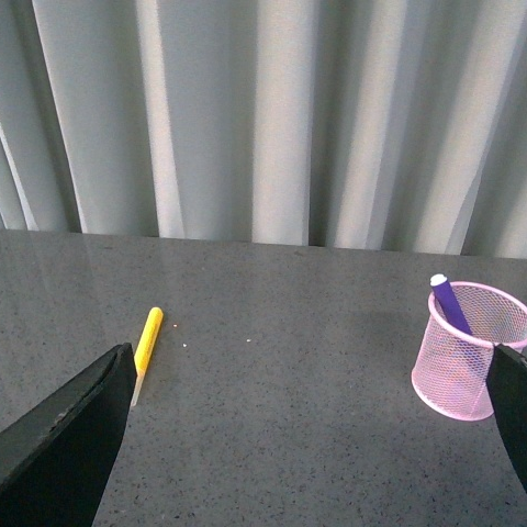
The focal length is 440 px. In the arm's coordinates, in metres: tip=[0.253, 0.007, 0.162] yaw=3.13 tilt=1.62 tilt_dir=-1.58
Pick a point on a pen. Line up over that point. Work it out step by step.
Pen: pixel (450, 304)
Where the gripper would land: below the image
Gap right in the image ≈ 0.157 m
Gap up in the image ≈ 0.248 m
Image right, in the arm's axes = (cos(yaw), sin(yaw)) = (cos(3.13), sin(3.13)) = (-1.000, 0.012)
Image up, in the arm's axes = (-sin(yaw), cos(yaw)) = (-0.012, -1.000)
Move = gap right * image right + gap up * image up = 0.157 * (-1.000, 0.012) + 0.248 * (-0.012, -1.000) = (-0.160, -0.246) m
New position = tip + move = (0.253, 0.007) + (-0.160, -0.246) = (0.093, -0.239) m
Distance to move = sqrt((-0.160)^2 + (-0.246)^2) = 0.293 m
Already lined up (within 0.02 m)? 0.293 >= 0.02, so no
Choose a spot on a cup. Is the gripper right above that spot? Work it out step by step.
Cup: pixel (468, 351)
Where the gripper would land: below the image
Gap right in the image ≈ 0.160 m
Gap up in the image ≈ 0.206 m
Image right, in the arm's axes = (cos(yaw), sin(yaw)) = (cos(3.13), sin(3.13)) = (-1.000, 0.012)
Image up, in the arm's axes = (-sin(yaw), cos(yaw)) = (-0.012, -1.000)
Move = gap right * image right + gap up * image up = 0.160 * (-1.000, 0.012) + 0.206 * (-0.012, -1.000) = (-0.162, -0.204) m
New position = tip + move = (0.253, 0.007) + (-0.162, -0.204) = (0.091, -0.197) m
Distance to move = sqrt((-0.162)^2 + (-0.204)^2) = 0.260 m
Lined up (within 0.02 m)? 0.260 >= 0.02, so no
